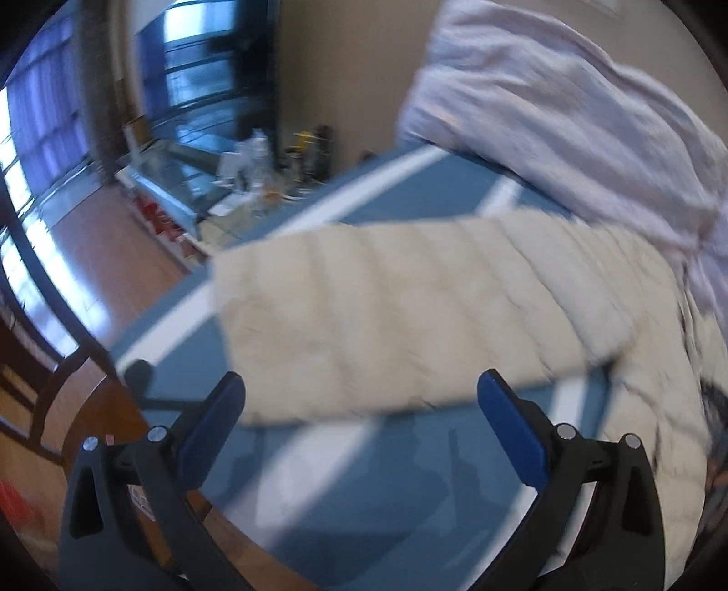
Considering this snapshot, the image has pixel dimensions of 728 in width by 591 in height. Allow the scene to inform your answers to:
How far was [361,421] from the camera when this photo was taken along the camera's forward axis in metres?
0.15

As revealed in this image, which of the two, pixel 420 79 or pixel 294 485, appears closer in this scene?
pixel 294 485

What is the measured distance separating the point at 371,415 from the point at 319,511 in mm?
62

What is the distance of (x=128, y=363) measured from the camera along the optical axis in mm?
146

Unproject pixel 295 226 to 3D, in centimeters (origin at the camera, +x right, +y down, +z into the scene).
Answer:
(-6.0, -6.5, 24.5)

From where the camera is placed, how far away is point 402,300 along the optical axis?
0.18m

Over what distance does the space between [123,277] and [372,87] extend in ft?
4.62

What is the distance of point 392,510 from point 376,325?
10.6 centimetres

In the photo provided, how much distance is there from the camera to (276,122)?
1.984 feet

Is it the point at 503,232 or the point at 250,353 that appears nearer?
the point at 250,353

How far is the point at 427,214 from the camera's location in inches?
10.59

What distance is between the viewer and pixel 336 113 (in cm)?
64.3

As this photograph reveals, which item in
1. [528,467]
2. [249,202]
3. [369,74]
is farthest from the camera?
[249,202]

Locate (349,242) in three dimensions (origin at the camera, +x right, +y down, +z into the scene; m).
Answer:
(-0.009, -0.040, 0.204)

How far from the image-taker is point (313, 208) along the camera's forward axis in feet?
0.86

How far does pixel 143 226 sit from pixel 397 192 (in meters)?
1.70

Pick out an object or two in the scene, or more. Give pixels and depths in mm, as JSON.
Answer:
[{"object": "cluttered low cabinet", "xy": [205, 182], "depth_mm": 817}]

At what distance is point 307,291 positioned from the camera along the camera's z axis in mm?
172
